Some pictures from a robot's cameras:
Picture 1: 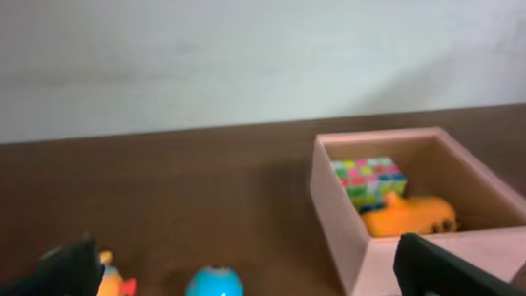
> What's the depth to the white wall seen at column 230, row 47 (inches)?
about 22.4 inches
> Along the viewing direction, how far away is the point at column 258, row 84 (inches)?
about 24.4 inches
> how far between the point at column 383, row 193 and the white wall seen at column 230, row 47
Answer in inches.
about 14.3 inches
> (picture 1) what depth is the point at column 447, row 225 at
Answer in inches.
about 14.3 inches
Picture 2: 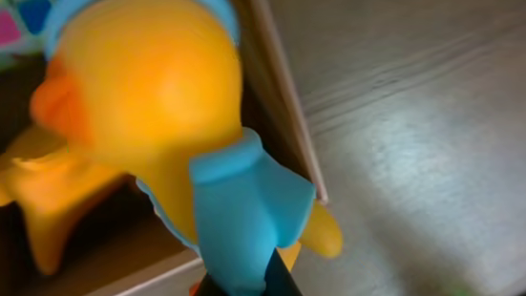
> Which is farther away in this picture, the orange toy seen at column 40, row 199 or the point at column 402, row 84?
the point at column 402, row 84
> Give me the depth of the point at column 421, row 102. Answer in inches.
about 11.1 inches
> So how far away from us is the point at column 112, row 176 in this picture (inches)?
about 7.3 inches
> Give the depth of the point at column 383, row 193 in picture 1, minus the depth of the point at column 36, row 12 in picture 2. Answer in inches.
11.3 inches
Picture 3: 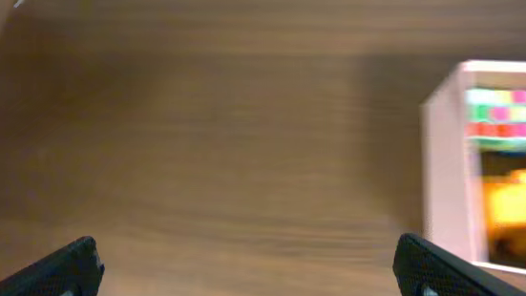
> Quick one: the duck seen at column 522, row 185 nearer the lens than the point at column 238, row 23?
yep
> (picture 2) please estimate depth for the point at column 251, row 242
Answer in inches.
about 3.0 inches
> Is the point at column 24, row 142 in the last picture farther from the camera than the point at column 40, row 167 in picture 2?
yep
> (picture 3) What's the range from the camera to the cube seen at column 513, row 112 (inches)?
about 12.8 inches
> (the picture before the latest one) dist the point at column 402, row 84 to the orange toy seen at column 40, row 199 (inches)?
about 11.0 inches
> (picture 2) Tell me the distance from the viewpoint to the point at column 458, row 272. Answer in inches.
about 13.8 inches
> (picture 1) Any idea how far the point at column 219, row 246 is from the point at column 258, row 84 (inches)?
about 13.3 inches
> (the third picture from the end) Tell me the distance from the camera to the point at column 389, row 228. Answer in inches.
about 14.0 inches
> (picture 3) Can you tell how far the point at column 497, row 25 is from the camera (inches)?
about 16.5 inches
